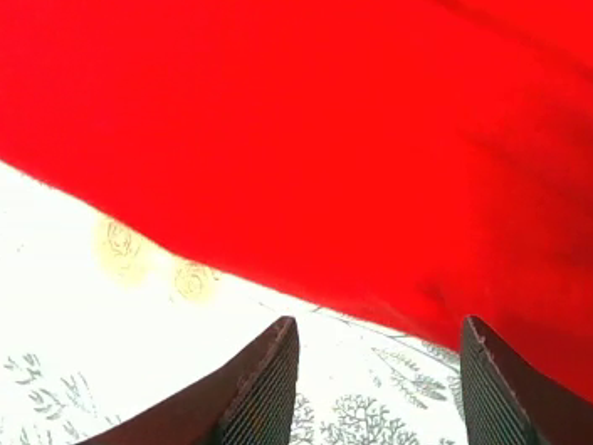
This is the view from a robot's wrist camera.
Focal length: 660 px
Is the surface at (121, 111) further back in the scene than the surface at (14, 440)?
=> Nope.
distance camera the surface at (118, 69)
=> Roughly 28.1 centimeters.
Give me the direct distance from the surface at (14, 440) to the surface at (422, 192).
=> Roughly 25.9 centimeters.
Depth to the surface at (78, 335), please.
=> Roughly 31.3 centimeters.
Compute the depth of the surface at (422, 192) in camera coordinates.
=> Roughly 18.9 centimeters.
